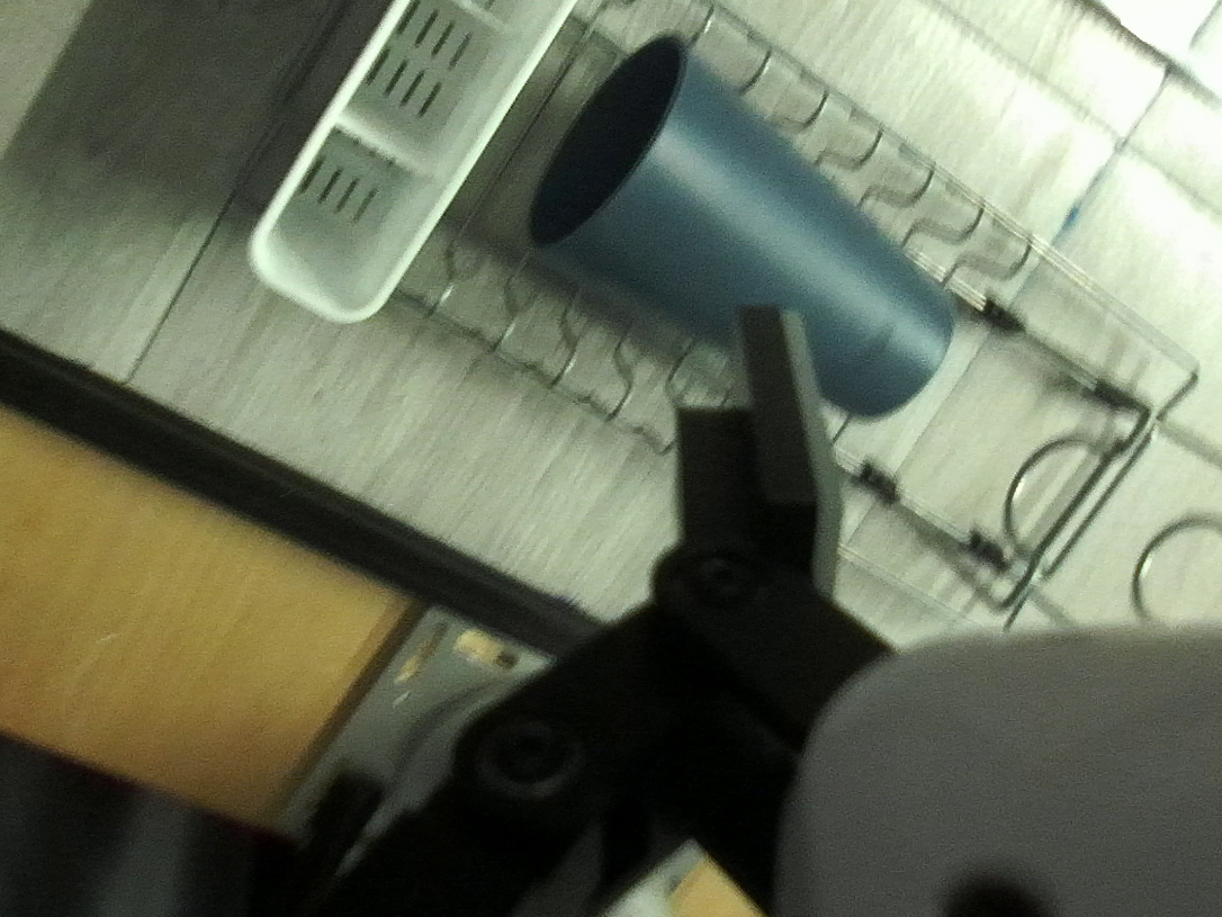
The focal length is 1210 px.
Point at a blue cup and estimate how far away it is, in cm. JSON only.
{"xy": [684, 208], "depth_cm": 39.3}
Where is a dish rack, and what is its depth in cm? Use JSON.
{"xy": [969, 549], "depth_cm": 57.3}
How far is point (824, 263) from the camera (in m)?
0.419
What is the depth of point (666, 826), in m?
0.104
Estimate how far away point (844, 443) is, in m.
0.544
